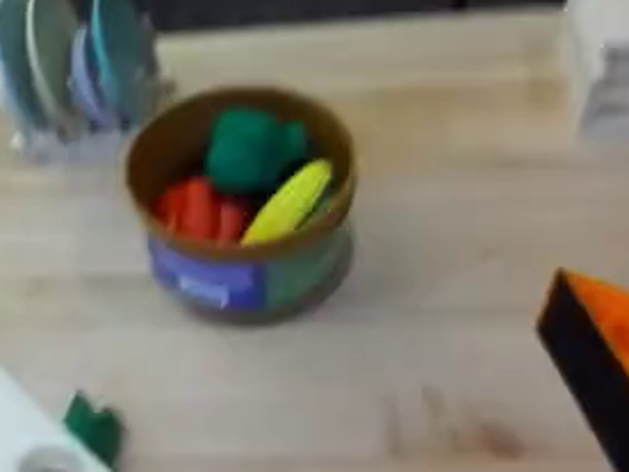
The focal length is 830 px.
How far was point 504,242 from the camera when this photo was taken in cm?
57.9

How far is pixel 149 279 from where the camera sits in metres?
0.561

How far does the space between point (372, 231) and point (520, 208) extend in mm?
100

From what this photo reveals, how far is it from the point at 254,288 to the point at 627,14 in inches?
13.85

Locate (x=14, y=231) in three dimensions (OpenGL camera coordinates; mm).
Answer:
(-222, 4, -591)

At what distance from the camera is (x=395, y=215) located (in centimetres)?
59.7

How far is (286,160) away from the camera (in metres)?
0.522

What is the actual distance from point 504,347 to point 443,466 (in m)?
0.088

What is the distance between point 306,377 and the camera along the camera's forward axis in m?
0.513

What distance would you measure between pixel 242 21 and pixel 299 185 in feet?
5.873

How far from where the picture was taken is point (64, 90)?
594 mm

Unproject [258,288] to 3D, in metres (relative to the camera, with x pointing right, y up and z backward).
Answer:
(-0.033, -0.031, -0.492)

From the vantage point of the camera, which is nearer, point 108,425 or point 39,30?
point 108,425

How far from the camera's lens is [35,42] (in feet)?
1.831

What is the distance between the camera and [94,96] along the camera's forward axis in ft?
1.956

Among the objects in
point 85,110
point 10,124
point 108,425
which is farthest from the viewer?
point 10,124

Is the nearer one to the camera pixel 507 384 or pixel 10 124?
pixel 507 384

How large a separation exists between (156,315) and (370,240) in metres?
0.155

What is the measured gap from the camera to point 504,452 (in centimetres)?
48.4

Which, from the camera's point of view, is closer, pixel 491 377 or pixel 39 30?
pixel 491 377

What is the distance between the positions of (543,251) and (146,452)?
28.6cm

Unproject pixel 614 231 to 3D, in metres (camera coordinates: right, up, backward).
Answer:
(0.190, 0.002, -0.585)

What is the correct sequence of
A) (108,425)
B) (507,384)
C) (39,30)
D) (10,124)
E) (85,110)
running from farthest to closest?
(10,124) → (85,110) → (39,30) → (507,384) → (108,425)
